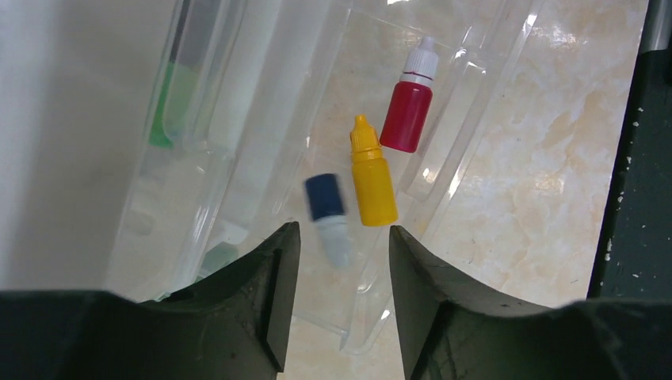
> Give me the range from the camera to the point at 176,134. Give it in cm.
29.0
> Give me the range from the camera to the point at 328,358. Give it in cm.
31.3
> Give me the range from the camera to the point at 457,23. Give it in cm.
24.5
